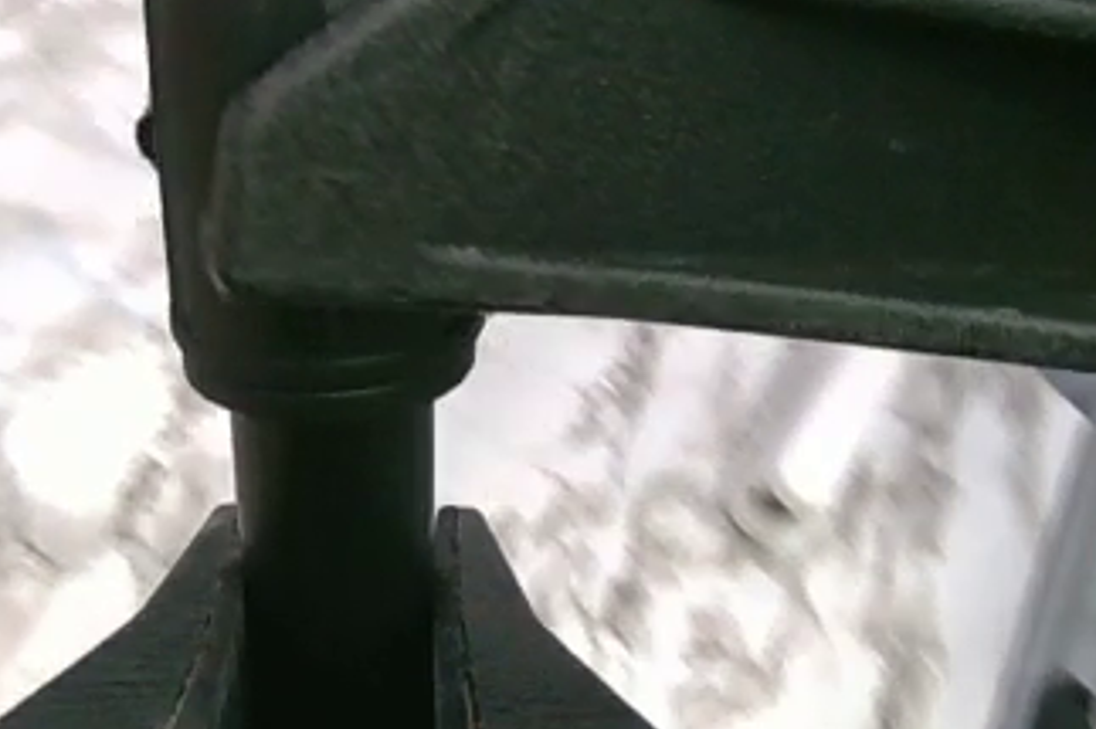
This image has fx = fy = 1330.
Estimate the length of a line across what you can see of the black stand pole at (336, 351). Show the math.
Actual size: about 2.3 cm
Opposite edges: (189, 359), (474, 344)
Apparent size = sqrt((474 - 189)^2 + (359 - 344)^2) = 285 px
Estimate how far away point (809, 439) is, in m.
0.51
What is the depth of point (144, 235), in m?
0.46
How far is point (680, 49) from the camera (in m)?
0.09
